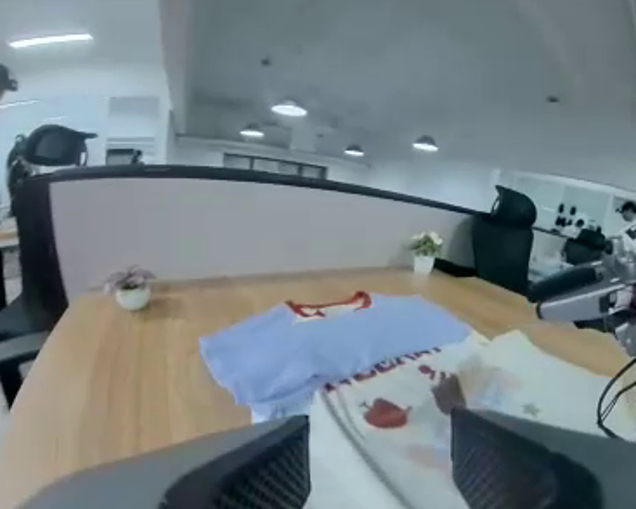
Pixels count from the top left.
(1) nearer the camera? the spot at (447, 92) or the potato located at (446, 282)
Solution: There isn't a potato in this view.
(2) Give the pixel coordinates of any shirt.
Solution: (382, 369)
